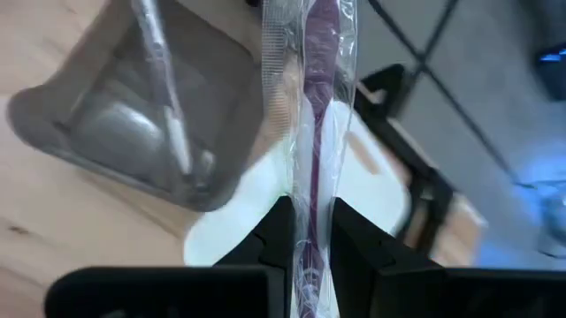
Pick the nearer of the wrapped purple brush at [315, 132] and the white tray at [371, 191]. The wrapped purple brush
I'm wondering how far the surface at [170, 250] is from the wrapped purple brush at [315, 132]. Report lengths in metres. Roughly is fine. About 0.21 m
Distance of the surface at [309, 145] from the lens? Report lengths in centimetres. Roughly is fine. About 10 cm
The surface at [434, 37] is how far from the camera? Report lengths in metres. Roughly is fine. About 1.97 m
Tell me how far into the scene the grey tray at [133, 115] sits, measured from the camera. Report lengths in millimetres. About 256 mm
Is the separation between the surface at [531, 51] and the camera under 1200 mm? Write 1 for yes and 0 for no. 0
